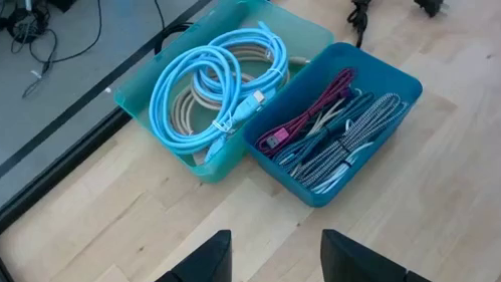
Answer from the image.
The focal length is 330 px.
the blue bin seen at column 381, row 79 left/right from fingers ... 158 millimetres to the right.
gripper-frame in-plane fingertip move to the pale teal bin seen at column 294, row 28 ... 58 millimetres to the right and 105 millimetres up.
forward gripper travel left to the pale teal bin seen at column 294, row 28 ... 402 millimetres.
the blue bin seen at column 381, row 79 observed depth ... 402 millimetres.
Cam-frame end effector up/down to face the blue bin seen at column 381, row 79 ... Up.
